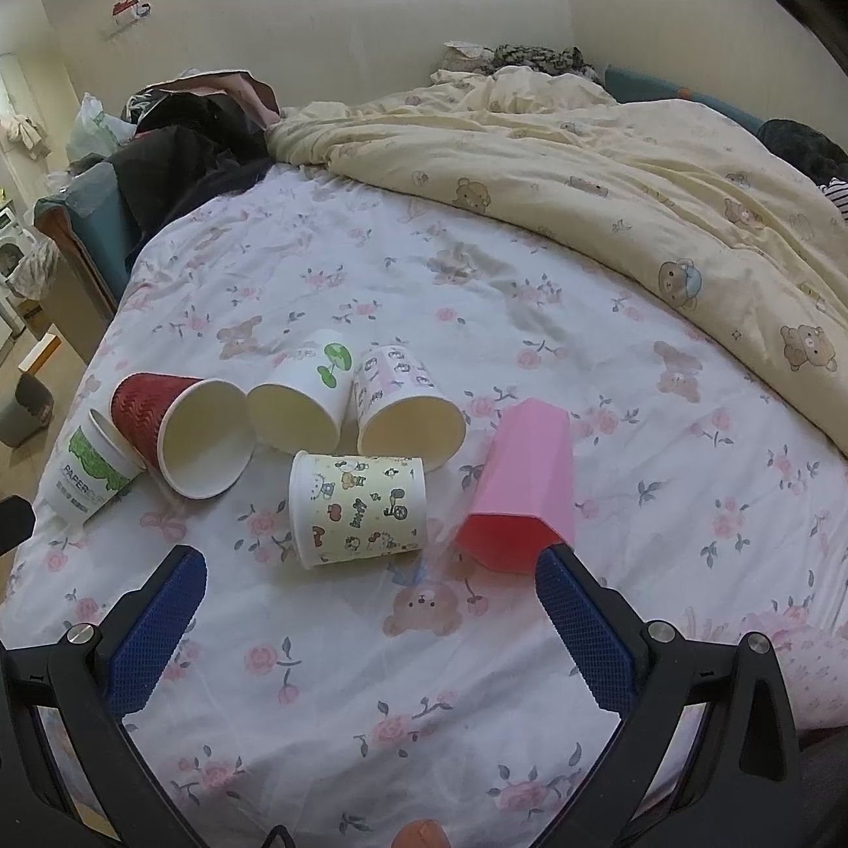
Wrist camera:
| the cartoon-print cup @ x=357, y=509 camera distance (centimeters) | 20.4 |
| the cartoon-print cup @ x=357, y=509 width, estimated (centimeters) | 7.1 |
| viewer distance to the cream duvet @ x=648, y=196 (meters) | 0.357 |
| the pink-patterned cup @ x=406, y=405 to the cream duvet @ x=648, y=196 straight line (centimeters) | 46.4 |
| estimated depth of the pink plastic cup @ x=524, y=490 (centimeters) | 19.2 |
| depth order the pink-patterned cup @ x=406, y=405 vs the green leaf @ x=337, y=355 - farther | green leaf |
